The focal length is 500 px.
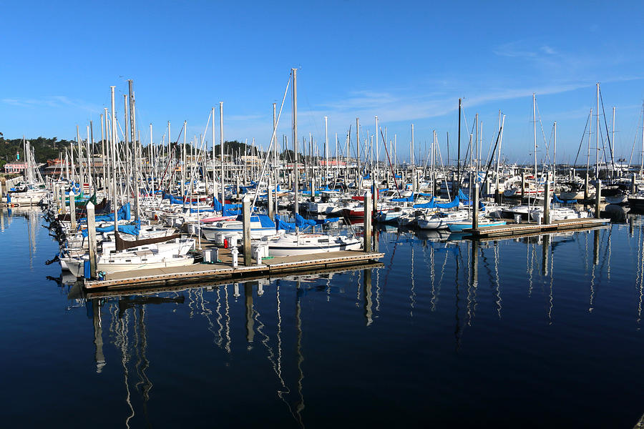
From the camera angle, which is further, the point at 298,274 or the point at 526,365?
the point at 298,274

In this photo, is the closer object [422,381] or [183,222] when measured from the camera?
[422,381]

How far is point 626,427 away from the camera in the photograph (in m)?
10.8

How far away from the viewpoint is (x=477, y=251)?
33406 millimetres

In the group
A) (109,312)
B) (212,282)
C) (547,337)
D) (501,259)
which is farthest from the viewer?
(501,259)

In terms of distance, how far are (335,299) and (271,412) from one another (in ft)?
32.5

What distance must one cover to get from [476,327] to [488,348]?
2096 mm

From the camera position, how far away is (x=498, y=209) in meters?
50.5

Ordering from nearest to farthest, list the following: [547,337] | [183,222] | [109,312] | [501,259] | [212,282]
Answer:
[547,337] < [109,312] < [212,282] < [501,259] < [183,222]

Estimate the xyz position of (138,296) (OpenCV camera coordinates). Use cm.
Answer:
(-798, 356, 2180)

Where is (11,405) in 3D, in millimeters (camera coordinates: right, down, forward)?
(-7404, 4552, 11969)

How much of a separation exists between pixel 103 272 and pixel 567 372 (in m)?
18.9

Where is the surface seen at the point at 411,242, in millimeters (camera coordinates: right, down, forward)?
(6727, 2117, 37562)

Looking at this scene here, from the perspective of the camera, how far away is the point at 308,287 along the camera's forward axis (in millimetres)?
23438

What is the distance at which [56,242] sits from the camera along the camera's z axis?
37531mm

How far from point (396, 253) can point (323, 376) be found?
2013cm

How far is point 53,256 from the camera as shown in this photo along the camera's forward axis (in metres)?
32.1

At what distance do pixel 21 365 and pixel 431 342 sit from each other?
1214 centimetres

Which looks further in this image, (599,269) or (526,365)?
(599,269)

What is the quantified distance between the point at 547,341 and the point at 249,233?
14.5 meters

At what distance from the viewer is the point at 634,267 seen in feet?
91.9

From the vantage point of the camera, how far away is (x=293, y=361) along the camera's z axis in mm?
14398

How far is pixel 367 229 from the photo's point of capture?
29.0 metres
